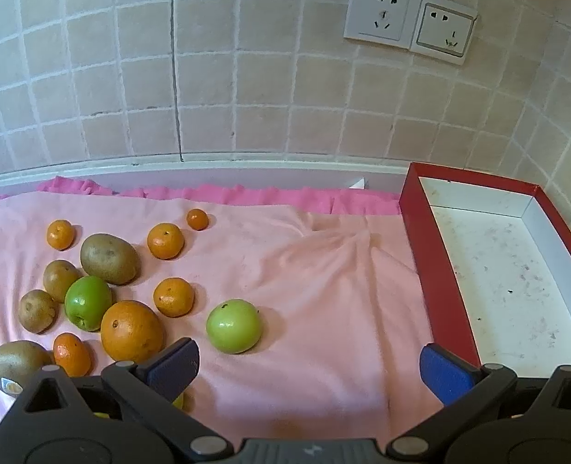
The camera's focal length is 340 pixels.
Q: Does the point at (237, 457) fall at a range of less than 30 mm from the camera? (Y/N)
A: N
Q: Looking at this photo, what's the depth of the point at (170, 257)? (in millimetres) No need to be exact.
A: 381 mm
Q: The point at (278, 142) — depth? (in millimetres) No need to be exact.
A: 488 mm
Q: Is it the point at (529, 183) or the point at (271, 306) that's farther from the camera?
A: The point at (529, 183)
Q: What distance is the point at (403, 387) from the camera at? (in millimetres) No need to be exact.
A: 289 mm
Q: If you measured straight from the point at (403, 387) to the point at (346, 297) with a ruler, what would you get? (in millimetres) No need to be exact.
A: 110 mm
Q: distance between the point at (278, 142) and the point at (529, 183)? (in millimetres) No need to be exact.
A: 377 mm
